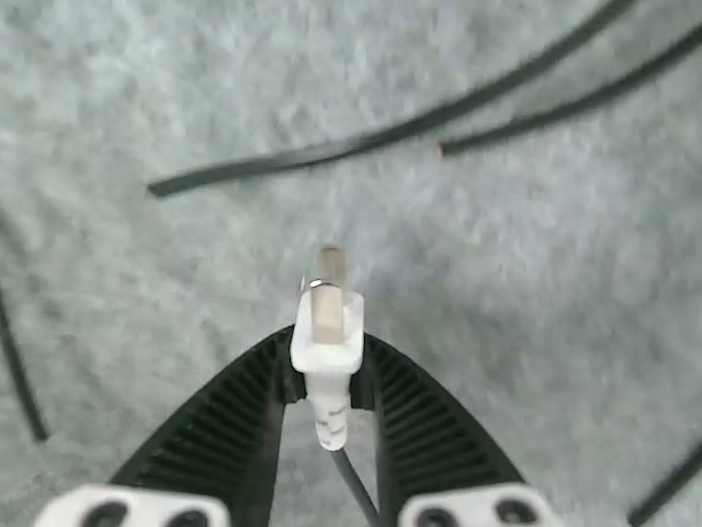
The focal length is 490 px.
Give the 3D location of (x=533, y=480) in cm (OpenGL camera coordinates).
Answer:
(6.2, -7.8, -17.9)

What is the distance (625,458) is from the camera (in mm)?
174

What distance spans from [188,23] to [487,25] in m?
0.07

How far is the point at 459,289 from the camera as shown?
145 mm

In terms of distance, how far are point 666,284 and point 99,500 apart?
149 millimetres

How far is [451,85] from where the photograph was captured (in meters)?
0.12

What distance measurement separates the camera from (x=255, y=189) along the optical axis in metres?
0.13

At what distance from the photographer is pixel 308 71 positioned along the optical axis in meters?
0.12

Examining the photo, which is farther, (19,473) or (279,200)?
(19,473)

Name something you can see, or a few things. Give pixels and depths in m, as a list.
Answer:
- white two-prong plug (326, 318): 0.111 m

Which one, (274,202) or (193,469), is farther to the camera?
(274,202)

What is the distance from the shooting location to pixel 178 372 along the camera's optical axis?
0.16 meters

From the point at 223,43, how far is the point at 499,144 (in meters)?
0.07

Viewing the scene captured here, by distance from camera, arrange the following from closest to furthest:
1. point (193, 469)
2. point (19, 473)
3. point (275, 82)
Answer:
1. point (193, 469)
2. point (275, 82)
3. point (19, 473)

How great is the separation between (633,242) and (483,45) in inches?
2.72

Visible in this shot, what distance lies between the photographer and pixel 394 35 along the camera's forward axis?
0.381 feet

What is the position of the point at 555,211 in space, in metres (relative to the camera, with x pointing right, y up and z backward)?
(0.053, 0.014, -0.135)

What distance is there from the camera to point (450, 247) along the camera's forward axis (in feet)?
0.46
